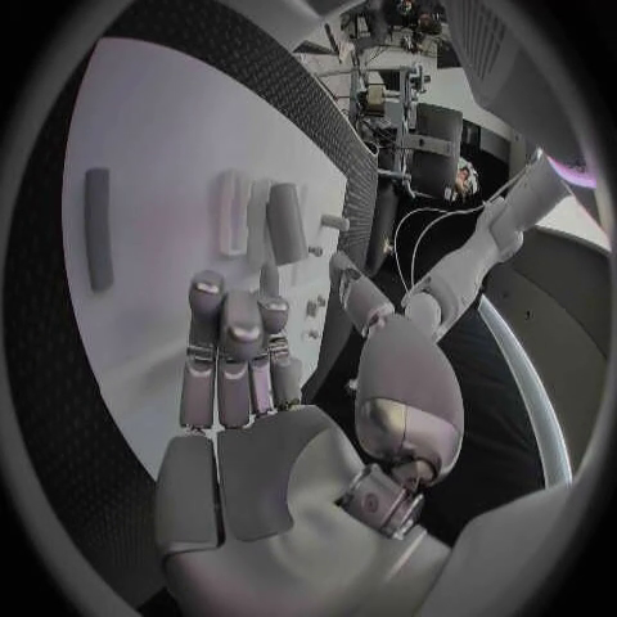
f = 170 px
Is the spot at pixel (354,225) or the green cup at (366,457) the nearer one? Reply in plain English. I can't spot any green cup.
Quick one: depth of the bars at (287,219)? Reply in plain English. 146mm.
